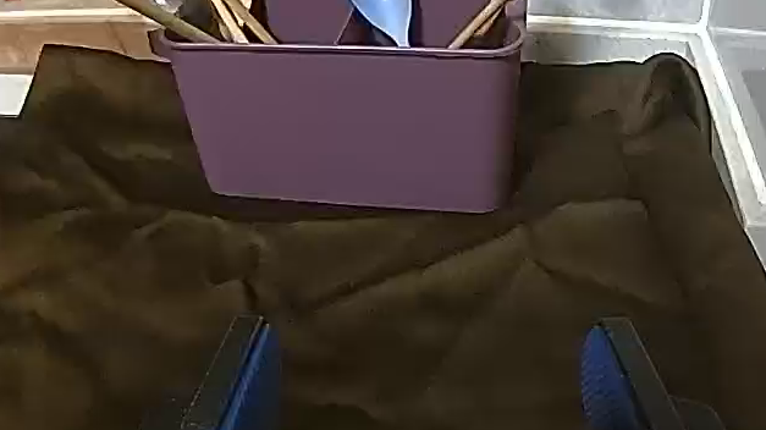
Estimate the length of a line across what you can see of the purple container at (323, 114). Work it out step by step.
True span ≈ 18.1 cm
Edges: (175, 75), (516, 107)
Span in the image = sqrt((516 - 175)^2 + (107 - 75)^2) = 342 px
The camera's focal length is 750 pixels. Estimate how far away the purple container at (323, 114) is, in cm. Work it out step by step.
Depth = focal length * true span / span in the image = 750 * 18.1 / 342 = 39.7 cm
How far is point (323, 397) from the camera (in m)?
0.312
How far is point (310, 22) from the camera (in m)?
0.439
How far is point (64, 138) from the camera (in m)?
0.463
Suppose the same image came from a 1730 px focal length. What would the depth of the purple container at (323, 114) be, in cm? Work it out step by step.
Depth = focal length * true span / span in the image = 1730 * 18.1 / 342 = 91.6 cm
